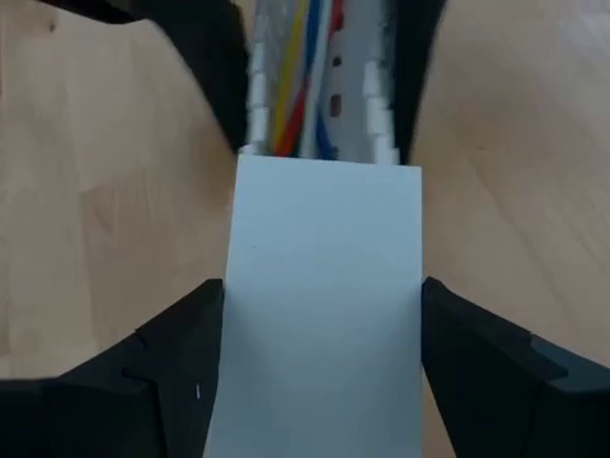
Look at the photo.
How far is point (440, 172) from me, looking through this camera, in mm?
around 171 mm
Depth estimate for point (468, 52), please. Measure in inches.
around 7.5 in
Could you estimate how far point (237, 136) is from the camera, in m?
around 0.139 m
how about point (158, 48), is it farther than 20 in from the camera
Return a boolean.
false
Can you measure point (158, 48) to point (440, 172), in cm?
around 16.7 cm
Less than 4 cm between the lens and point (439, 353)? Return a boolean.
false
